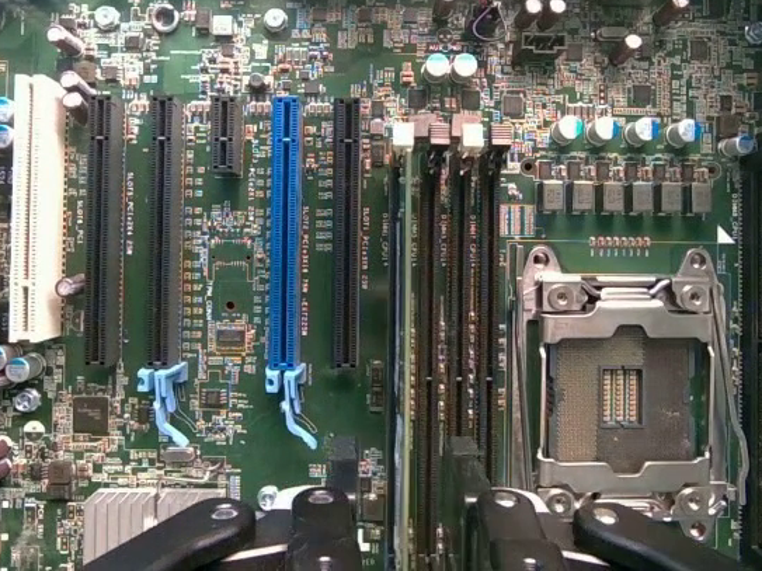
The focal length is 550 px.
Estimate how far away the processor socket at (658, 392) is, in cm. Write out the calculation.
Actual size ≈ 7.4 cm
Edges: (521, 392), (734, 392)
Apparent size = 734 - 521 = 213 px
Distance from the camera = focal length · actual size / apparent size = 550 · 7.4 / 213 = 19.1 cm
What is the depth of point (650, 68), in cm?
19.7
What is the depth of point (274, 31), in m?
0.193
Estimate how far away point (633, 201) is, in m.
0.190
